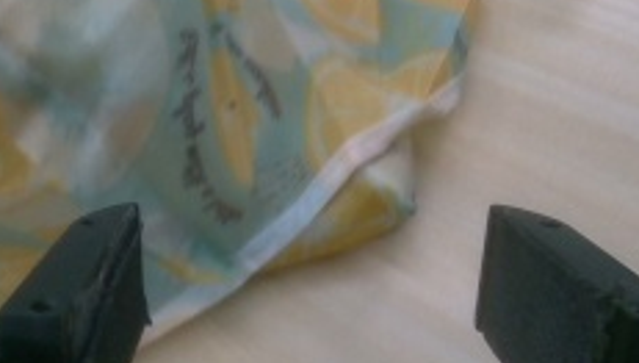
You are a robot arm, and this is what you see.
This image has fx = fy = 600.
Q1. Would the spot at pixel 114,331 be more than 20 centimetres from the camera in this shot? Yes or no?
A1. no

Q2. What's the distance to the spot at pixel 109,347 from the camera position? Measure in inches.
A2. 2.9 inches

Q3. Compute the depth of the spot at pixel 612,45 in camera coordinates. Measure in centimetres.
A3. 20.0 centimetres

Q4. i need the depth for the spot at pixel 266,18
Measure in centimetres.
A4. 17.8 centimetres

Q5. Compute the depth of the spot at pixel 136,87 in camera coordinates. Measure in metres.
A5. 0.157 metres

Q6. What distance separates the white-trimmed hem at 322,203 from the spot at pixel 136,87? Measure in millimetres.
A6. 58 millimetres

